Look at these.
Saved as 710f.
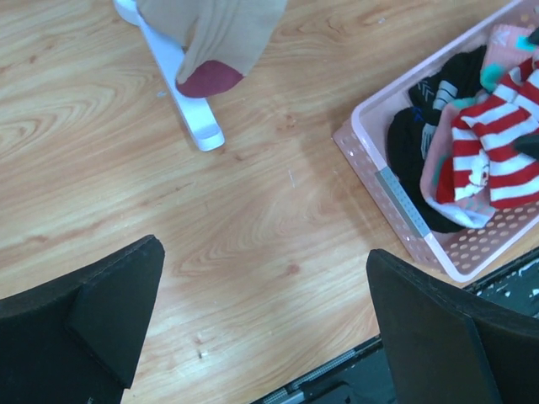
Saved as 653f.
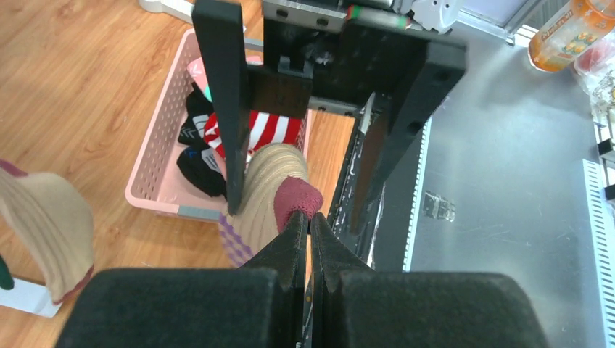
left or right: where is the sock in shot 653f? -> Left.
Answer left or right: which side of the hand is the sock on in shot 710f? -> Right.
